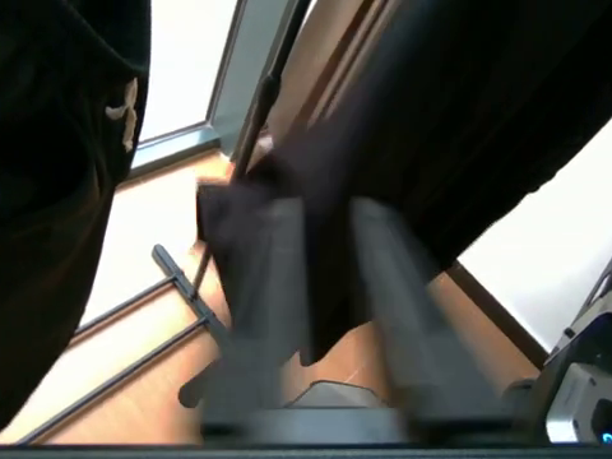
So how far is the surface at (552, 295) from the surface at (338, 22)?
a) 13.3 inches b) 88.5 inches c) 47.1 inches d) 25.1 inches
c)
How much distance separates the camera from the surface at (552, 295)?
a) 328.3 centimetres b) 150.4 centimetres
b)
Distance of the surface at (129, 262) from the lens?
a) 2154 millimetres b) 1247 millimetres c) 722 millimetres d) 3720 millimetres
b)
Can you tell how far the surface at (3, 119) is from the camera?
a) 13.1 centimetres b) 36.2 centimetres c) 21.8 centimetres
c)
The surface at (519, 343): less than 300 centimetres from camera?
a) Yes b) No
a)
